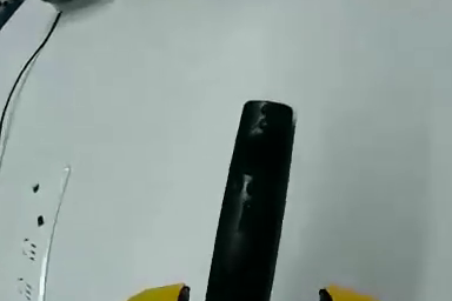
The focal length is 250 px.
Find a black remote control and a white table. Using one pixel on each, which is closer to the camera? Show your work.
Black remote control: pixel (251, 209), depth ≈ 15.5 cm
White table: pixel (410, 98), depth ≈ 19.9 cm
Depths: 15.5 < 19.9
Closer to the camera: black remote control
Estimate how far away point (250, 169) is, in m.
0.163
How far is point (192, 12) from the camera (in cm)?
23.8
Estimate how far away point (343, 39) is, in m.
0.222
